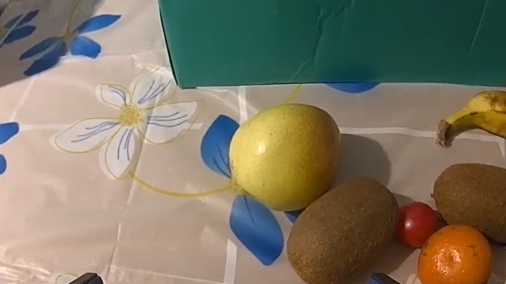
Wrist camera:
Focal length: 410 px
[request] State whether the yellow pear near (x=285, y=157) lies to the right or left of the orange near (x=456, y=261) as seen in the image.
[reply] left
[request] For moving the orange near (x=456, y=261) to the green box near (x=341, y=21), state the direction in the image: up or down.
[reply] up
[request] Is the yellow pear near (x=285, y=157) less broad than 1 inch?
[reply] nope
[request] Given the orange near (x=456, y=261), is the green box near (x=341, y=21) left or right of it in the image?
[reply] left
[request] On the screen, to get to the yellow pear near (x=285, y=157), which vertical direction does the orange near (x=456, y=261) need to take?
[reply] up
